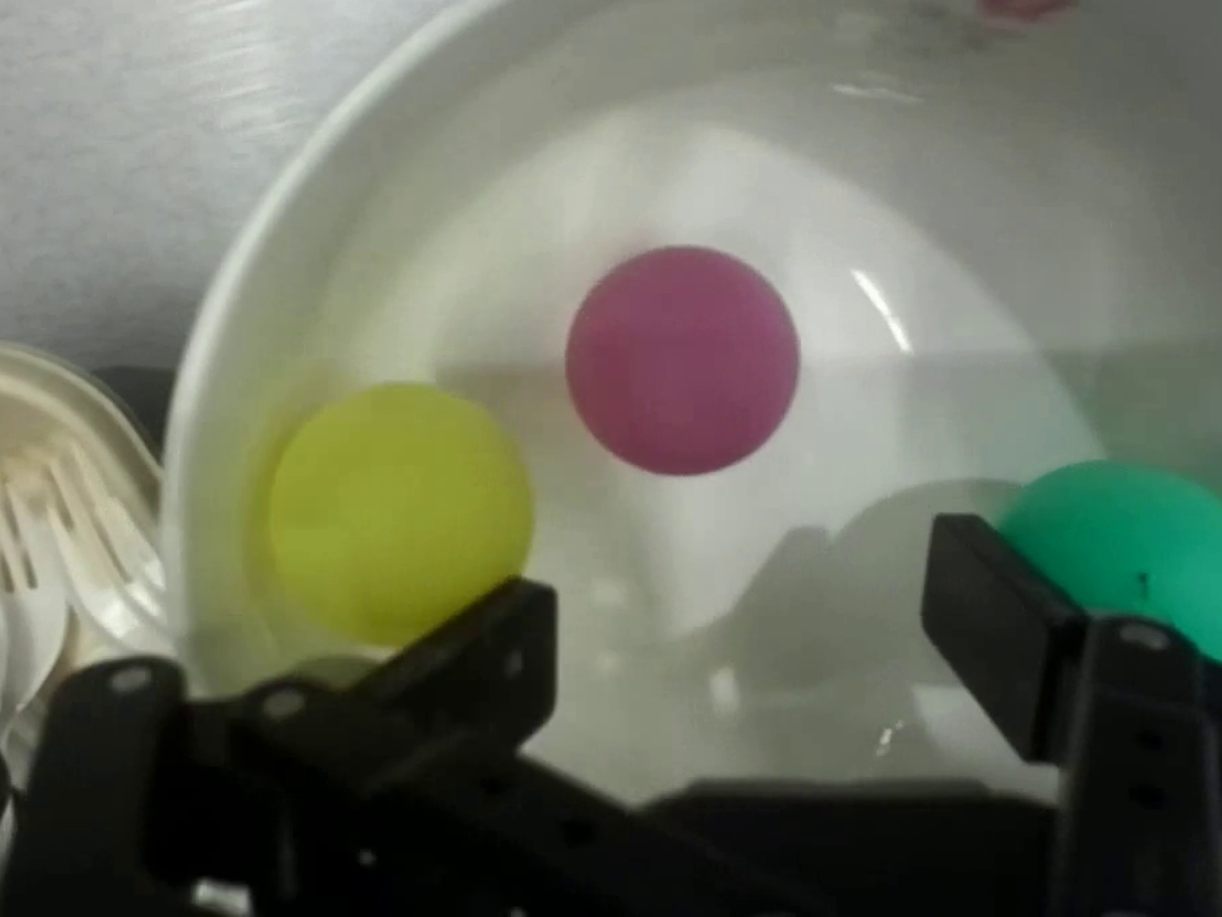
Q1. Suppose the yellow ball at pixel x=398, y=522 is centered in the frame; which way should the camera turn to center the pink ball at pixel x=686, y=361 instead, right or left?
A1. Right.

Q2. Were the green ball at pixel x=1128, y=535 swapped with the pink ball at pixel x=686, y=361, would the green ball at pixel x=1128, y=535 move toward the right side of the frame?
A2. No.

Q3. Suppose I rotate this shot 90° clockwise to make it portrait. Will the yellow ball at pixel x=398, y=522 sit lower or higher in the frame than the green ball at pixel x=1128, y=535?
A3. Higher.

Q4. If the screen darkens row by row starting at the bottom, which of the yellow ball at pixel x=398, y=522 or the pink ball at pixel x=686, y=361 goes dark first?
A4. The yellow ball.

